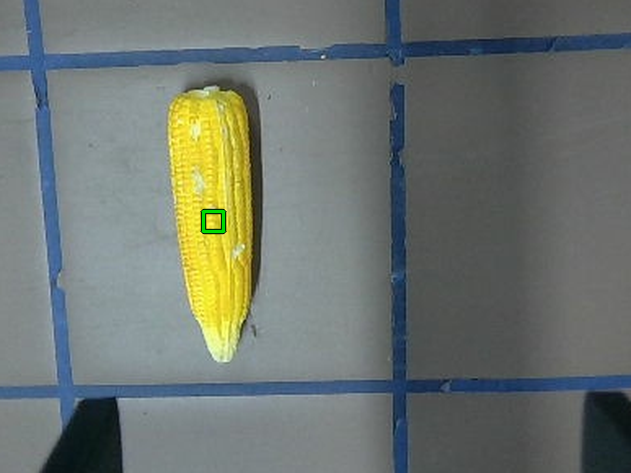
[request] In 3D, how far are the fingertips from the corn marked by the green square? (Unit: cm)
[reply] 31.8 cm
